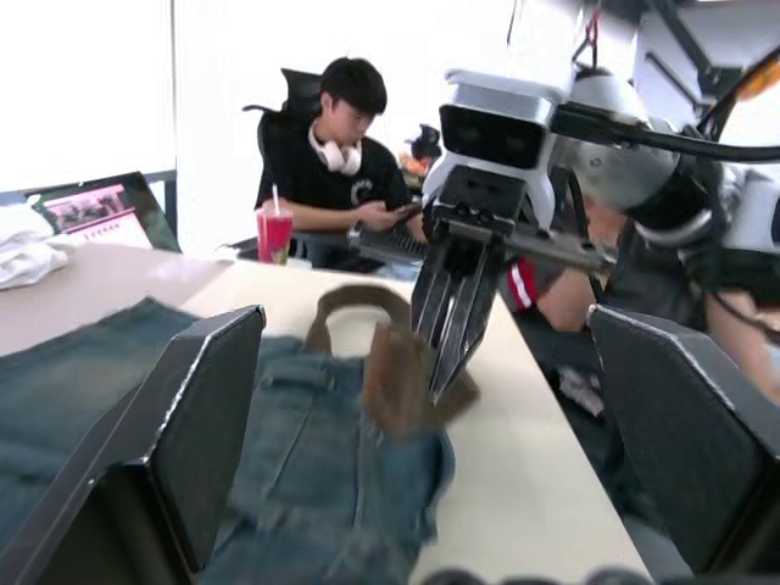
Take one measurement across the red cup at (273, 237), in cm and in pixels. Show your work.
Real size ≈ 7.2 cm
Edges: (258, 237), (290, 237)
Apparent size = 290 − 258 = 32 px
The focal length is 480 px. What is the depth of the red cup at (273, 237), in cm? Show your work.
Distance = focal length × real size ÷ apparent size = 480 × 7.2 ÷ 32 = 108.0 cm
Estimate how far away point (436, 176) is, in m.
0.248
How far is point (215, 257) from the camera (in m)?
0.728
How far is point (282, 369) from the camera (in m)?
0.384
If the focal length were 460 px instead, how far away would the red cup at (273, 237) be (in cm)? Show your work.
Distance = focal length × real size ÷ apparent size = 460 × 7.2 ÷ 32 = 103.5 cm
